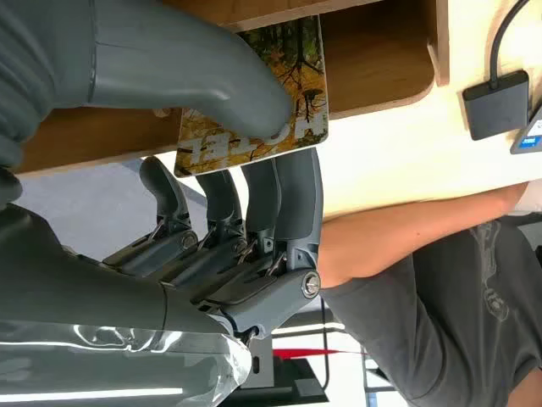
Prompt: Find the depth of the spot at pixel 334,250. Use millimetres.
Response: 473 millimetres

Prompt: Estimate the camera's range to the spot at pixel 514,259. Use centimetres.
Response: 58.5 centimetres

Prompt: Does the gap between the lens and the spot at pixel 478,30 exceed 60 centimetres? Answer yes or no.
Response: No

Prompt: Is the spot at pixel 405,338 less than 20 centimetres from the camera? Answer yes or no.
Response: No

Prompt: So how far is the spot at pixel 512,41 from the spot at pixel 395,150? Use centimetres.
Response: 14.4 centimetres

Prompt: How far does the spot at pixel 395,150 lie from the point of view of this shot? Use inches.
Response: 14.6 inches

